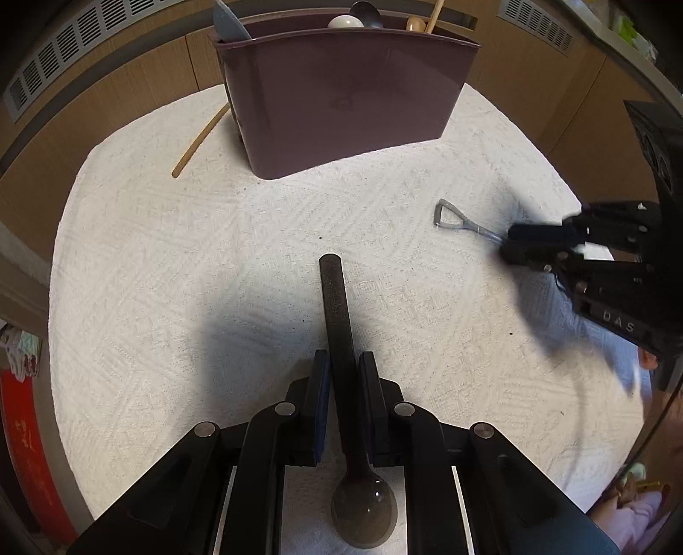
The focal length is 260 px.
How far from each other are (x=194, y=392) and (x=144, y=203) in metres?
0.155

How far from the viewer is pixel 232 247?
14.7 centimetres

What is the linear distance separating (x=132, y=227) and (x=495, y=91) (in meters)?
0.651

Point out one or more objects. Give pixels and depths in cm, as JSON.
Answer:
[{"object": "wooden stick", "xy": [199, 141], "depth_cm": 18.5}, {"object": "maroon utensil bin", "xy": [350, 107], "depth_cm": 13.9}, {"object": "dark spoon", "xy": [335, 299], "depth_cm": 13.4}, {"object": "white cloth", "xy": [171, 278], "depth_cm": 13.8}]

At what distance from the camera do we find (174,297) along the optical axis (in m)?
0.133

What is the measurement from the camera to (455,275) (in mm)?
150

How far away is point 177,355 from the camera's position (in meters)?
0.121

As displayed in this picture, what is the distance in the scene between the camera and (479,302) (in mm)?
144

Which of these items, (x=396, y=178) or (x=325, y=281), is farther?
(x=396, y=178)

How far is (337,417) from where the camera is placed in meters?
0.114

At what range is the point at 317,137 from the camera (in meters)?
0.153

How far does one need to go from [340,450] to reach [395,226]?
0.133 m

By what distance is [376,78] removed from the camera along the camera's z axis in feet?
0.407

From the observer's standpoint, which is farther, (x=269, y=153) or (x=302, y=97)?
(x=269, y=153)

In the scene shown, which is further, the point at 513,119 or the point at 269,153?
the point at 513,119

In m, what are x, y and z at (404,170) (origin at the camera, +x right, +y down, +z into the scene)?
(0.047, -0.091, 0.182)

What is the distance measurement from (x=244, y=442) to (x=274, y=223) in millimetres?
127

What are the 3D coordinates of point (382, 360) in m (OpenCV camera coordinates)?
(0.020, 0.036, 0.129)
